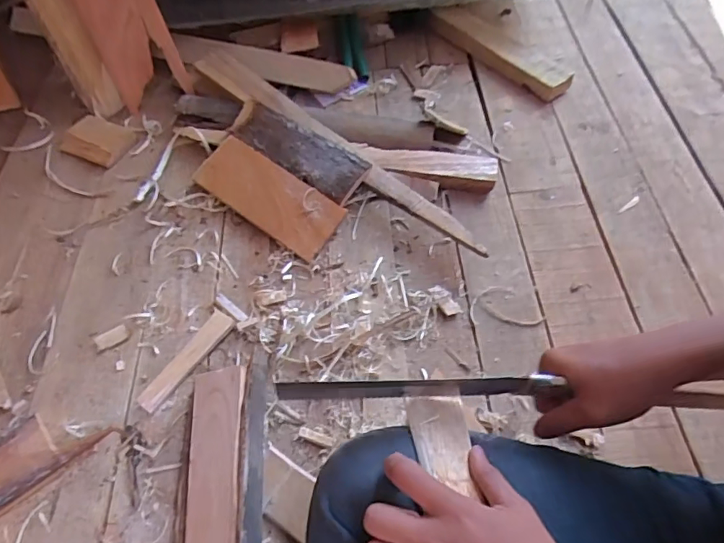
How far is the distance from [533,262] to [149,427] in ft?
1.783

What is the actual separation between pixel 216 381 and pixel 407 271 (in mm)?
302

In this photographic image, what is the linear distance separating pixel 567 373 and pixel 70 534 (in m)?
0.517

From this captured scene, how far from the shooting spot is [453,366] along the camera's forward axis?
24.96 inches

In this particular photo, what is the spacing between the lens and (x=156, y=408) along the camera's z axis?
0.591 metres

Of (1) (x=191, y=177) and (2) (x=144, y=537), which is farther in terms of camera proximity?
(1) (x=191, y=177)

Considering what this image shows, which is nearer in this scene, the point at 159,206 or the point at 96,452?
the point at 96,452

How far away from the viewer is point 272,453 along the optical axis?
54.8cm

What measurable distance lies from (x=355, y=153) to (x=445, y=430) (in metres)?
0.500

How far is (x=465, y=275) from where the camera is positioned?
2.342 ft

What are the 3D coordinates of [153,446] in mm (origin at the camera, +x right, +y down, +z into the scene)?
(-240, 200, 564)

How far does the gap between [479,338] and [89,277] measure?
0.546m

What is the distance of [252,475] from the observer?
0.483 metres

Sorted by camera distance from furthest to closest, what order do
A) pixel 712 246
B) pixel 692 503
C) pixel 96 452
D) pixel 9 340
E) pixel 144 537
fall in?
pixel 712 246 → pixel 9 340 → pixel 96 452 → pixel 144 537 → pixel 692 503

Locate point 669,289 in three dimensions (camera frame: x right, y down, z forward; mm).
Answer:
(394, 25, 705)

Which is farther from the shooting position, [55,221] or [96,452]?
[55,221]

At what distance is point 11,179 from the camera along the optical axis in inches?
32.21

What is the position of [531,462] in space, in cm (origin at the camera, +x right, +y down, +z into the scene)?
(13.0, 14.9, 40.8)

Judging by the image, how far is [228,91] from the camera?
0.880 m

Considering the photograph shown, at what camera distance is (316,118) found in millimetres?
845

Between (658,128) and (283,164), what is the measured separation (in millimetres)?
599

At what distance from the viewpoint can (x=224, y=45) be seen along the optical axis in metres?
0.941

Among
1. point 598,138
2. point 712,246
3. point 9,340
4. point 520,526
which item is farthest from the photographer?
point 598,138
